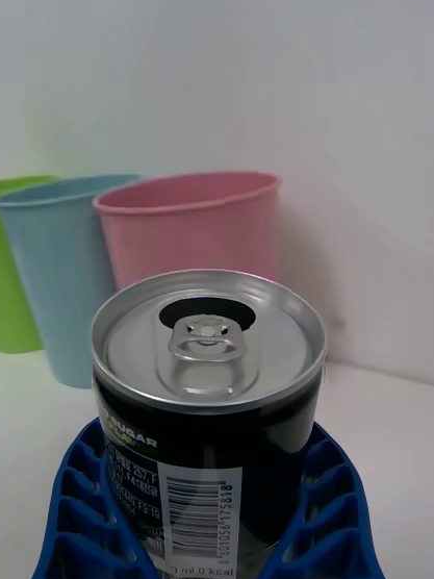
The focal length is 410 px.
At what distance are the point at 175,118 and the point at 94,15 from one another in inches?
6.21

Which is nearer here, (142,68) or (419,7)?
(419,7)

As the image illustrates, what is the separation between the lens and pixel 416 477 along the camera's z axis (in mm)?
323

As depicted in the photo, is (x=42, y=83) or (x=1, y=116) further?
(x=1, y=116)

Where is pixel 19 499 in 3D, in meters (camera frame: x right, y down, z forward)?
(-0.166, 0.176, 0.336)

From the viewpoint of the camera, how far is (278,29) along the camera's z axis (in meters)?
0.37

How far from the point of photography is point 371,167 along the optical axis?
373 mm

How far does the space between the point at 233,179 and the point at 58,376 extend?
305 millimetres

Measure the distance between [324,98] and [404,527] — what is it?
352 mm

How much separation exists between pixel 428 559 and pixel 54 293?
0.38 metres

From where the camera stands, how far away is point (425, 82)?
328mm

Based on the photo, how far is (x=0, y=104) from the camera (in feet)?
2.02

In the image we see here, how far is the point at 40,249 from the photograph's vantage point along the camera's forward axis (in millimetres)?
398

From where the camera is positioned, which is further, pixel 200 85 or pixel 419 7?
pixel 200 85

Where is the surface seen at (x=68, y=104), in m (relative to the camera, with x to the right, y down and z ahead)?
(-0.201, -0.250, 0.541)

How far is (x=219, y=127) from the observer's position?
0.44m

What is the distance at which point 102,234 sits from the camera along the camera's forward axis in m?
0.40

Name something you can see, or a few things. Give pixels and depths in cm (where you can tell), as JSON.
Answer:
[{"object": "light blue bin", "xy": [57, 273], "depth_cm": 40.9}, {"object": "pink bin", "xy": [193, 236], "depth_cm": 29.7}, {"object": "can", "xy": [208, 398]}]
